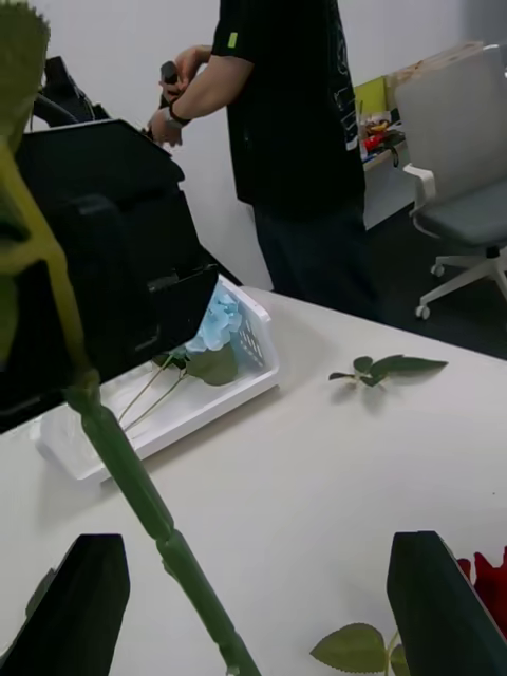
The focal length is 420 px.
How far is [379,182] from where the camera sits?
2801mm

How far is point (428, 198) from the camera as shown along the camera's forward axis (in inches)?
61.78

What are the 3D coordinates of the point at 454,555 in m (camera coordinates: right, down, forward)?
(0.179, 0.187, 0.356)

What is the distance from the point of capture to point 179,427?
1.922 feet

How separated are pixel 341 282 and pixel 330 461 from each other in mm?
682

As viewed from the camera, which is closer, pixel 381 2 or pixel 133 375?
pixel 133 375

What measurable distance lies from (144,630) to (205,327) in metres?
0.382

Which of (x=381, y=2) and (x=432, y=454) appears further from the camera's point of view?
(x=381, y=2)

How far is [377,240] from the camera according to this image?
9.102ft

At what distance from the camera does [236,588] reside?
0.402 meters

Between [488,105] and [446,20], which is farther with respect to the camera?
[446,20]

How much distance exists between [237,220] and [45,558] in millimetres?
2041

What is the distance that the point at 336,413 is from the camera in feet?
1.813

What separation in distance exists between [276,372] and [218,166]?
1831mm

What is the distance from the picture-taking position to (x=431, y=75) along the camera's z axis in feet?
5.122

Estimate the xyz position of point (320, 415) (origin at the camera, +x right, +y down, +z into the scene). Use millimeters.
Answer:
(97, 103, 560)

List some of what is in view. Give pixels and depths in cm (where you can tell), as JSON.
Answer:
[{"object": "green stem", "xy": [157, 518]}, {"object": "blue flower", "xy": [219, 316], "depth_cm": 64.6}]

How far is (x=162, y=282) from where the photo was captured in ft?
0.402
